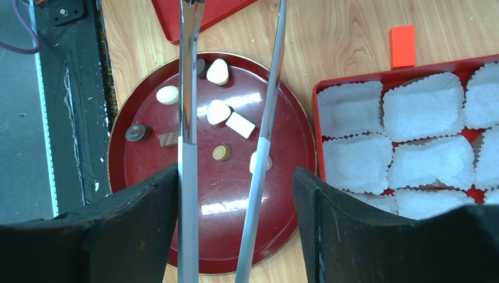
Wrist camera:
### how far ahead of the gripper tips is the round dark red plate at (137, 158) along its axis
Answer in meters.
0.144 meters

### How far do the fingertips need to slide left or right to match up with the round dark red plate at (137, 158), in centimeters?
16.3 centimeters to the left

